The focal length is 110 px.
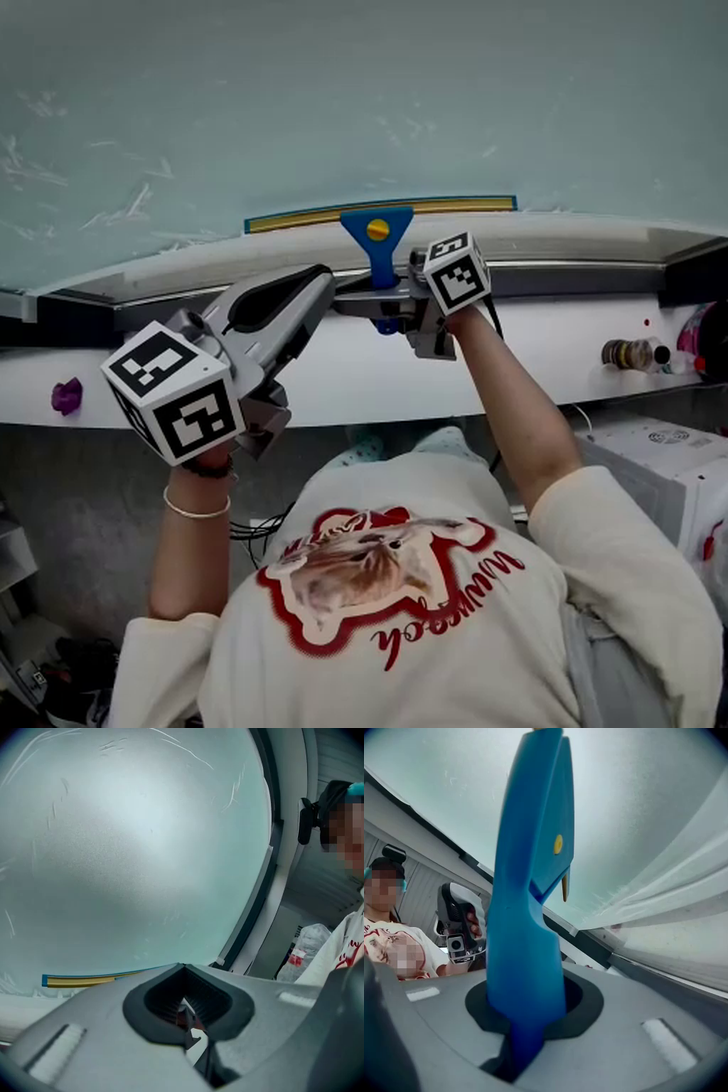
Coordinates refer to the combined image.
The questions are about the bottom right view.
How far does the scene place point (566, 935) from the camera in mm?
790

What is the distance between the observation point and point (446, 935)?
16.6 cm

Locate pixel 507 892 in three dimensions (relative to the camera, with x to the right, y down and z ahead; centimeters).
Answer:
(-2.2, -1.0, 5.9)

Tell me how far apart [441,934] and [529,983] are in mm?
238

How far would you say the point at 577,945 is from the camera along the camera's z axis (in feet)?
2.505

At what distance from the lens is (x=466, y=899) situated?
5.49 inches

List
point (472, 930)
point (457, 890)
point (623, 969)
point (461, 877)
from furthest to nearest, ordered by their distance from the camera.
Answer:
point (461, 877)
point (623, 969)
point (472, 930)
point (457, 890)

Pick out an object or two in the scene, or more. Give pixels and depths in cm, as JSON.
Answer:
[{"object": "blue handle", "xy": [526, 906], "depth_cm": 6.0}]

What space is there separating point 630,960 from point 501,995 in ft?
2.367

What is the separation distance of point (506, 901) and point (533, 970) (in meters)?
0.040

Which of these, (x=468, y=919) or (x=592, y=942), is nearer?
(x=468, y=919)

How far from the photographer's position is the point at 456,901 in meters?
0.127

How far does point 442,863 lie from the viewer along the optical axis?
1.052 meters

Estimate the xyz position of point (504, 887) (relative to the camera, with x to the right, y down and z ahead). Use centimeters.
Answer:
(-2.4, -1.3, 5.9)

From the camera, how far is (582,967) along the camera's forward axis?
0.083m

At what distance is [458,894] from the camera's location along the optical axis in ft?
0.421

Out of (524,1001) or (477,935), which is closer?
(524,1001)
